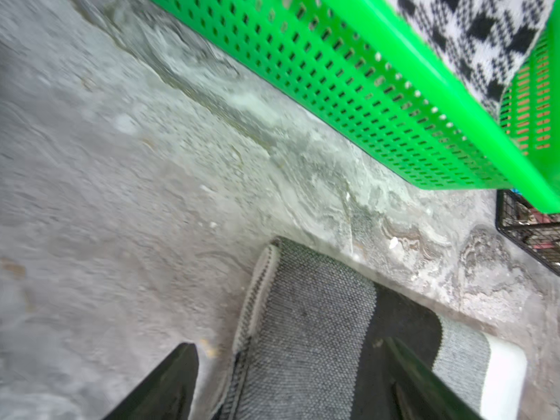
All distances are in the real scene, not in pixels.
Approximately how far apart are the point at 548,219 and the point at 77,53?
0.476m

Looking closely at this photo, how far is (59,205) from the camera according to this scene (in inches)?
4.67

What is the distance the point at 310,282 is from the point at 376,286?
5.4 centimetres

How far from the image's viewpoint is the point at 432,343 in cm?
17.3

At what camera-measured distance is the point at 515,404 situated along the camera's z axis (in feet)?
0.708

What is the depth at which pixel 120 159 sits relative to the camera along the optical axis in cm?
13.2

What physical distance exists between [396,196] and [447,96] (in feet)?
0.418

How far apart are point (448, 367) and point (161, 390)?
8.38 inches

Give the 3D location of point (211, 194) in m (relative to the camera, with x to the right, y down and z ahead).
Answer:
(-0.042, -0.009, 0.148)

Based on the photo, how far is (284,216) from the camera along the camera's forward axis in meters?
0.166

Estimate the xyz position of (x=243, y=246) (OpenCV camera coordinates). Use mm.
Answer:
(-23, 22, 152)

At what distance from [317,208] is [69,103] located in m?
0.154

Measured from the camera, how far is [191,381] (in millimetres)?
88

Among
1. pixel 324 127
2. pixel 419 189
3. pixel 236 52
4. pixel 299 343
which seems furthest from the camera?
pixel 419 189

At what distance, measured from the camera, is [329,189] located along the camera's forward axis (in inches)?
7.31

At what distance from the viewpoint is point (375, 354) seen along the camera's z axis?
150 mm

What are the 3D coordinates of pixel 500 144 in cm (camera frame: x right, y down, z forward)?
(10.8, -3.0, 11.2)

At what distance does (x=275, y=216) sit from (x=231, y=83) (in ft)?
0.297

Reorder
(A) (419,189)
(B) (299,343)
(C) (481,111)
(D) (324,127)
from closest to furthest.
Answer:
(C) (481,111) < (B) (299,343) < (D) (324,127) < (A) (419,189)

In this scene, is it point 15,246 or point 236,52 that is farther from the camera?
point 236,52

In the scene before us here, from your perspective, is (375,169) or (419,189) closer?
(375,169)

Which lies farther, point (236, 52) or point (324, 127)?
point (324, 127)

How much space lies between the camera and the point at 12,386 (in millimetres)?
103
